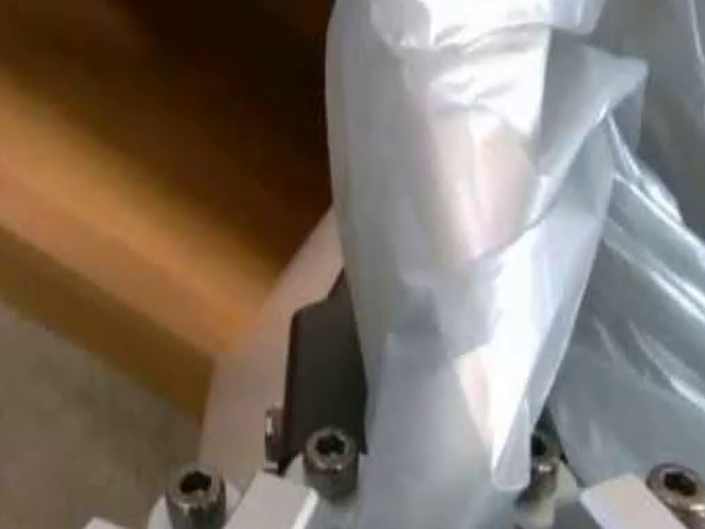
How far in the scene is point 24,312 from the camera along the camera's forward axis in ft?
1.373

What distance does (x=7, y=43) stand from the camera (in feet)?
1.399

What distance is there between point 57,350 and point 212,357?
0.102 m

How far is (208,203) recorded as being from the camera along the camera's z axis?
469 mm

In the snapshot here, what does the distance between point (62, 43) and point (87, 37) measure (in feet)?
0.069

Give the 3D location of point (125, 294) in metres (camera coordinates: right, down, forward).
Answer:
(-0.136, 0.014, 0.398)

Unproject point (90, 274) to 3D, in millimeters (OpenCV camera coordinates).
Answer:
(-155, 4, 391)

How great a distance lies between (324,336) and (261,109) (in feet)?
1.437

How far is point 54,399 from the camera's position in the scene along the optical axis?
1.346 ft

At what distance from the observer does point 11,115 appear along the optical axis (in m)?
0.404

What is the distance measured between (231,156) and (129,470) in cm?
18.6

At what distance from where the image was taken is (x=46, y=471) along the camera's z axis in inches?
15.34

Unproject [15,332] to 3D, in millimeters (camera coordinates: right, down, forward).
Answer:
(-211, 32, 413)

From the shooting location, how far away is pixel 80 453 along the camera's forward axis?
1.332ft

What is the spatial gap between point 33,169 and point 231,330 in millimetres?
141

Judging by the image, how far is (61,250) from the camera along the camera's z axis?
0.386 m

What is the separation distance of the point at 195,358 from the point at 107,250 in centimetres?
7.3

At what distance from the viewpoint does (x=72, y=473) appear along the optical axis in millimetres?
398
